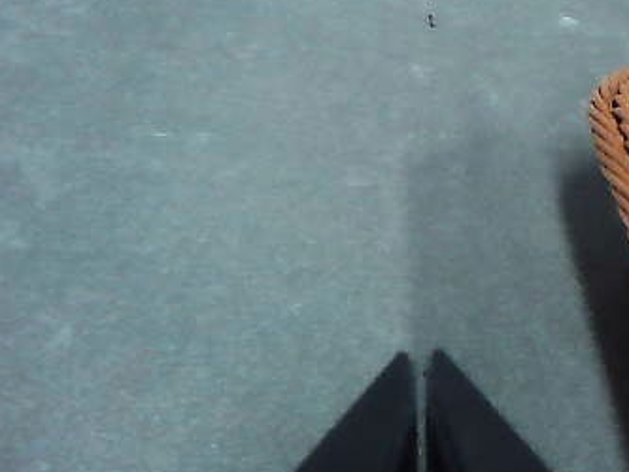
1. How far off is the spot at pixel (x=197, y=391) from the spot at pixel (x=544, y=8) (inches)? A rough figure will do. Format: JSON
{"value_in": 13}
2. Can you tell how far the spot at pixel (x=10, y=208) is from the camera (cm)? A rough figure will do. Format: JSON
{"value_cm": 34}
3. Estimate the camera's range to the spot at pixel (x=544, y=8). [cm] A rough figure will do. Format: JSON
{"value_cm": 48}
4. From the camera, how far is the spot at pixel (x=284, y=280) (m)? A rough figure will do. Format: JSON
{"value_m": 0.31}
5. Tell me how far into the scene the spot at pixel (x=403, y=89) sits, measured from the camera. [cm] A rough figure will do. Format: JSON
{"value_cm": 41}
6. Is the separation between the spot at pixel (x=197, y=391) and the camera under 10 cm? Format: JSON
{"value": false}
